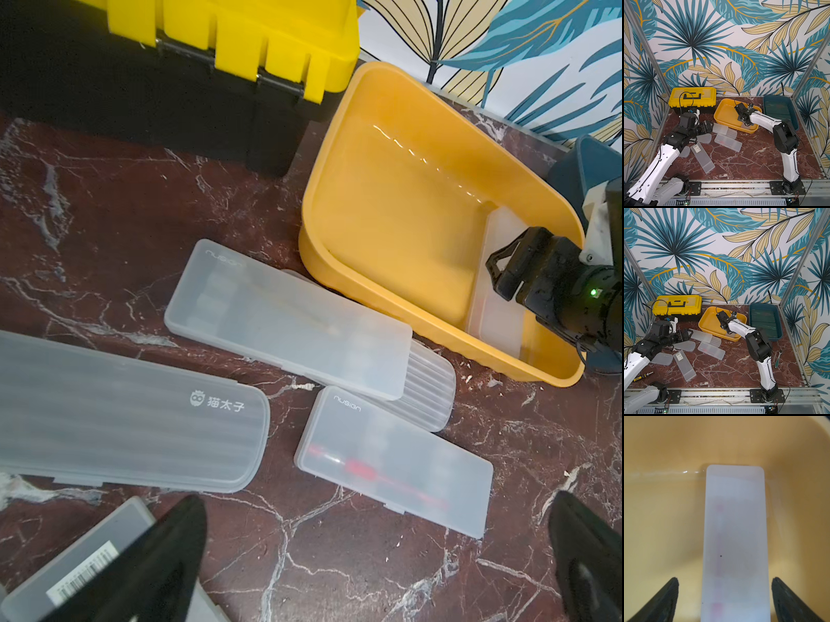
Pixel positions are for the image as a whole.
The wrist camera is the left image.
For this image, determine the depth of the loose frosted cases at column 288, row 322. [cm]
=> 28.9 centimetres or so.
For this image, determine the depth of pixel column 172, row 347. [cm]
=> 30.2 centimetres or so.
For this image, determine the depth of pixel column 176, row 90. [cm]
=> 26.9 centimetres or so.
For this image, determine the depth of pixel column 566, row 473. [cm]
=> 38.9 centimetres or so.
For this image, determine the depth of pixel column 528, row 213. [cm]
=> 43.2 centimetres or so.
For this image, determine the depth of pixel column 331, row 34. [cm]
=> 22.3 centimetres or so.
